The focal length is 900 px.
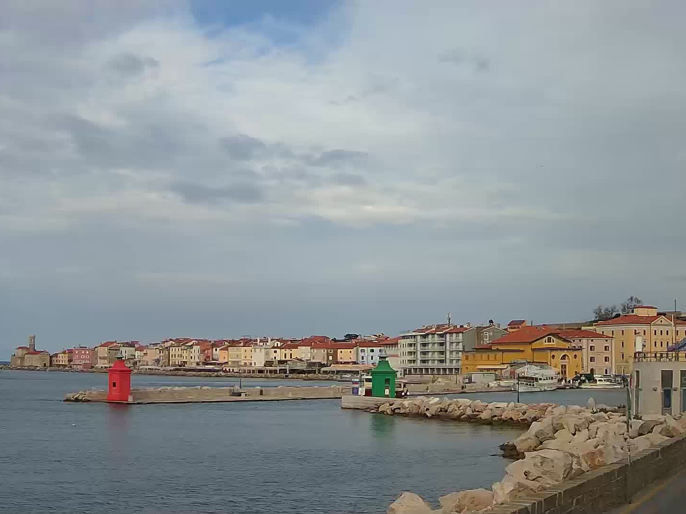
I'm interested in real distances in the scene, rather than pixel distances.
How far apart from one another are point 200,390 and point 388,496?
46952 millimetres

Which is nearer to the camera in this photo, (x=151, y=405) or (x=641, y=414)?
(x=641, y=414)

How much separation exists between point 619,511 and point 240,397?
194 feet

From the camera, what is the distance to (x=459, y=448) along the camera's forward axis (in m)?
33.1

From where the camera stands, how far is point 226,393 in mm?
68971

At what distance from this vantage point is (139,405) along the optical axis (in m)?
59.1

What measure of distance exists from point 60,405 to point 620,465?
56.3 metres

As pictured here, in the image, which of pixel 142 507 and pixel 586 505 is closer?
pixel 586 505

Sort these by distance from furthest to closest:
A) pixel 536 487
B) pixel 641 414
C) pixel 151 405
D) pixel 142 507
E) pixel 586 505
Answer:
pixel 151 405 > pixel 641 414 > pixel 142 507 > pixel 536 487 > pixel 586 505

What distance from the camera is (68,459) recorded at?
30.1 meters

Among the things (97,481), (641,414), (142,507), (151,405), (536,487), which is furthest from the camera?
(151,405)

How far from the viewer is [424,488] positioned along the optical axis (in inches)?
901

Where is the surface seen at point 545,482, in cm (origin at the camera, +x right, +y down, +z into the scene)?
(303, 339, 1333)

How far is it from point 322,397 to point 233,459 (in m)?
43.1

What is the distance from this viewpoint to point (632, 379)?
2688 cm

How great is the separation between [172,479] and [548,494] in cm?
1838

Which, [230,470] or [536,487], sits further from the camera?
[230,470]

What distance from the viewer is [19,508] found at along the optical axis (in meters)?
20.3

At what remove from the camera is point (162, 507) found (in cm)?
2019

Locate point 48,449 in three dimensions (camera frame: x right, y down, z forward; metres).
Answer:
(-10.70, 7.02, 33.24)

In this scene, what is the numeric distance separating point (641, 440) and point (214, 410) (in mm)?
41169

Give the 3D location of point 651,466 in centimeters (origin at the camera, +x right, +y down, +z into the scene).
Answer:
(441, 299, 1266)

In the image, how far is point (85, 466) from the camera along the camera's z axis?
28.5 m
